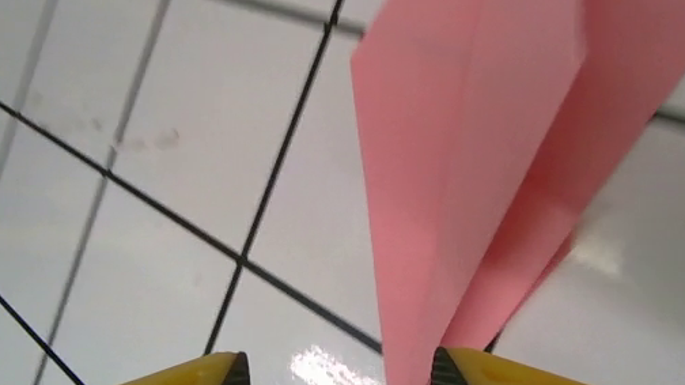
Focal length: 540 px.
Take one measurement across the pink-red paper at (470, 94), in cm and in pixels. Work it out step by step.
Real span ≈ 9.5 cm
Endpoints: (371, 25), (600, 184)
Apparent span = sqrt((600 - 371)^2 + (184 - 25)^2) = 279 px
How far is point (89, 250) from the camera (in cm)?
27.2
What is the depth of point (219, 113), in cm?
23.4
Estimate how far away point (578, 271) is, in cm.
15.3
